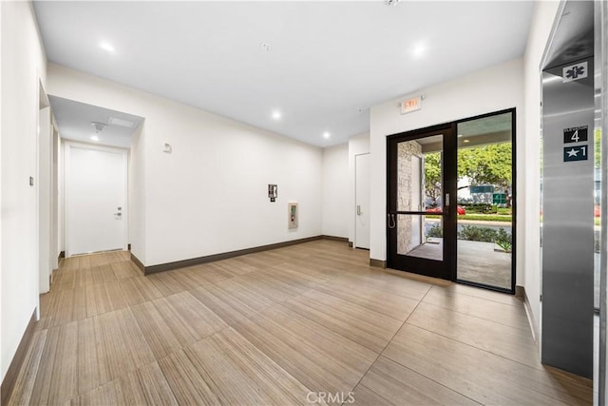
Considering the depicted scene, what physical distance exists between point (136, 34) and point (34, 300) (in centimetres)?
310

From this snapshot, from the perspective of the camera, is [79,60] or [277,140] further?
[277,140]

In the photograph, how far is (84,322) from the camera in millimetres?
2299

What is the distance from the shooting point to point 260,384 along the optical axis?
1508 mm

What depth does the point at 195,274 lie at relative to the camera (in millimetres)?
3844

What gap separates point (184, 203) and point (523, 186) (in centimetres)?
547

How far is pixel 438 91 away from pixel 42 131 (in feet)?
20.0

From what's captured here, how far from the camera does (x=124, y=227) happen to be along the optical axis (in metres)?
5.78

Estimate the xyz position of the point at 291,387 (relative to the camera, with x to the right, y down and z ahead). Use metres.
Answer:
(-0.09, 1.29, 1.48)

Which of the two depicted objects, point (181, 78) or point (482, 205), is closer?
point (181, 78)

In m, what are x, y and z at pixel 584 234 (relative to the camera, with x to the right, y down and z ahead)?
(2.05, 0.23, 1.55)

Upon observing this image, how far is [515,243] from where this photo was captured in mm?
2914

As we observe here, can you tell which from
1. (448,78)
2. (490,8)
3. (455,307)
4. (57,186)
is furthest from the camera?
(57,186)

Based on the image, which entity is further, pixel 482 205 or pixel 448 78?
pixel 482 205

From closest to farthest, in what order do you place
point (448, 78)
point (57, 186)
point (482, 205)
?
point (448, 78) < point (57, 186) < point (482, 205)

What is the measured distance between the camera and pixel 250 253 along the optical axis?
5340 millimetres

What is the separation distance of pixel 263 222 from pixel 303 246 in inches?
55.3

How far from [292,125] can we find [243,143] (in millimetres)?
1299

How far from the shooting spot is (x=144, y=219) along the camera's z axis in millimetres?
3801

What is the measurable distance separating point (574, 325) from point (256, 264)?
4153mm

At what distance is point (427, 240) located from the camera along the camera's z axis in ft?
13.3

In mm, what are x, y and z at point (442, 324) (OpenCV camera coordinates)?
(1454, 1279, 2230)

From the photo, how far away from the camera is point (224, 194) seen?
16.0 ft
